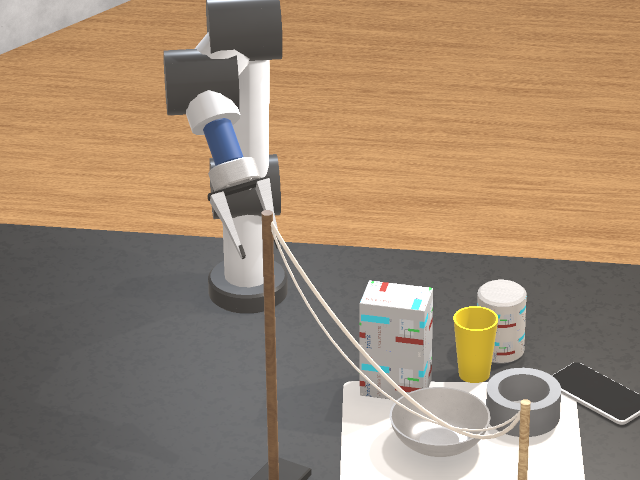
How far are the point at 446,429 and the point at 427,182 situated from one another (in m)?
2.00

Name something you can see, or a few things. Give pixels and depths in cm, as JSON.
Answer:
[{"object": "bowl", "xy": [447, 409], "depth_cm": 357.7}, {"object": "box", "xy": [396, 337], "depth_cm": 357.2}]

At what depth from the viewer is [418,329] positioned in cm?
355.6

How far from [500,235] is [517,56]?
0.86 m

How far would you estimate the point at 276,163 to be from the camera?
147.97 inches

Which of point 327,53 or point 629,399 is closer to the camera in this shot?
point 629,399

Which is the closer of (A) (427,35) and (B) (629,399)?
(B) (629,399)

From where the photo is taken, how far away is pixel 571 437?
3546mm

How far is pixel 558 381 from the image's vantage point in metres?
3.65

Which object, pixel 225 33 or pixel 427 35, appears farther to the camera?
pixel 427 35

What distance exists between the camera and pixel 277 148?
5.66m

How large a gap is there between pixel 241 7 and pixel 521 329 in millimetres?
658

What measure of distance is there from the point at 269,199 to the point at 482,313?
40.0 centimetres

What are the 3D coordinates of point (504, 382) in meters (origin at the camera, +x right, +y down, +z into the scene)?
(0.273, 0.211, 3.597)

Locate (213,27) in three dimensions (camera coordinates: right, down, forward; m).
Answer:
(-0.153, -0.305, 3.495)

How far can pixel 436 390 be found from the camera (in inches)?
140.79

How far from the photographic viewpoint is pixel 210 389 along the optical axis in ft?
12.02

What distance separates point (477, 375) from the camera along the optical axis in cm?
365.9
